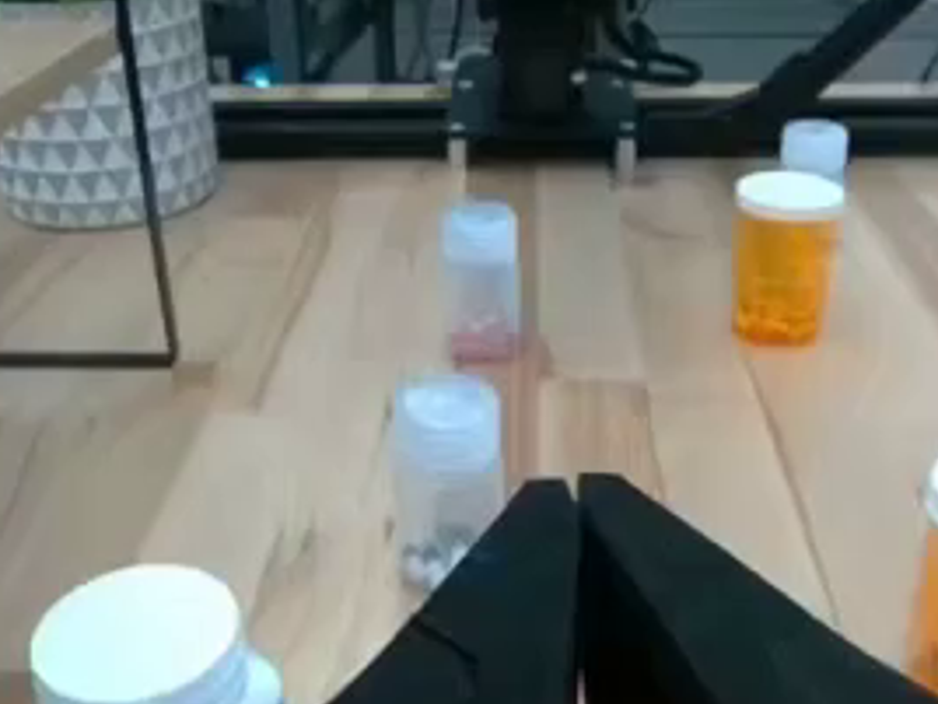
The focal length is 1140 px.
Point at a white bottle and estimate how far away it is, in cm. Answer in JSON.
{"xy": [446, 460], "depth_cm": 33.0}
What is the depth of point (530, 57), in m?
0.717
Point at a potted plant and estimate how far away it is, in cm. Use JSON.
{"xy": [68, 159], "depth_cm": 61.5}
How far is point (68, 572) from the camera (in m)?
0.367
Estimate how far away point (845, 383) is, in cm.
46.8
